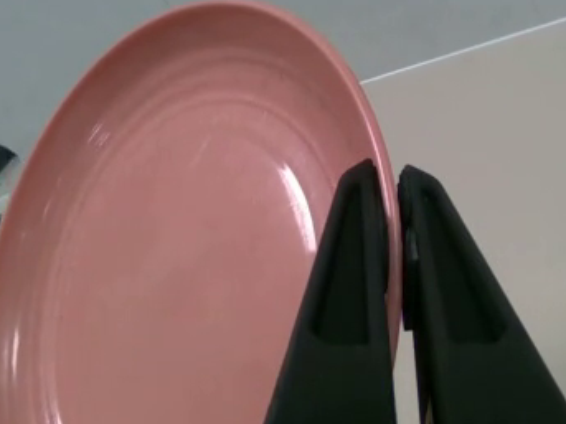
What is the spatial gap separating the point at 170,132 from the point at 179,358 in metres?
0.071

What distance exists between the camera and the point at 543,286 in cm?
31.2

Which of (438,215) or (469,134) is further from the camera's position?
(469,134)

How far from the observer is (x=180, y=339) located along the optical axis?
0.163 m

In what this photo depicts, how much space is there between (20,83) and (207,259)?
999mm

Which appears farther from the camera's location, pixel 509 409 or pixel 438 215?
pixel 438 215

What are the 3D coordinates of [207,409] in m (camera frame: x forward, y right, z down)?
(0.151, -0.020, 0.054)

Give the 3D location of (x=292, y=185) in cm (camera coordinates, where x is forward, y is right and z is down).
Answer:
(14.9, 0.3, -0.7)

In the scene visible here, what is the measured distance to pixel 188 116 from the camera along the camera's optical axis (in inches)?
6.96

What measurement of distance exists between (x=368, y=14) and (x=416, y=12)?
0.063m

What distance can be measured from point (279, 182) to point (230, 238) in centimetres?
2.3

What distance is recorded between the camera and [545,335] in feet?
0.939

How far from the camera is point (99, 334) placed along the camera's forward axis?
0.593ft

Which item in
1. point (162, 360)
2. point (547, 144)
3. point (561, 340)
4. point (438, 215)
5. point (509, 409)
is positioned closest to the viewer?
point (509, 409)

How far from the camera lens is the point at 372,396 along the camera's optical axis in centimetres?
7.1

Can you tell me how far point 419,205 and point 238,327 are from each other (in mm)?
71

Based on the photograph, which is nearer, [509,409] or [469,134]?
[509,409]

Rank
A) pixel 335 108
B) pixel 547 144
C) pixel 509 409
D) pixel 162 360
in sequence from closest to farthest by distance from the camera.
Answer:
pixel 509 409 < pixel 335 108 < pixel 162 360 < pixel 547 144

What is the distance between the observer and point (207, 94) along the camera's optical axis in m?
0.172

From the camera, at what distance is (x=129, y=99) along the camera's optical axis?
0.186 meters

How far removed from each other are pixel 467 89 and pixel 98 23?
1.932 ft

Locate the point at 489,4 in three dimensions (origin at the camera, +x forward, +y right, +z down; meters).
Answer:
(0.613, 0.246, -0.249)

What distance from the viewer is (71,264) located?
0.193 metres
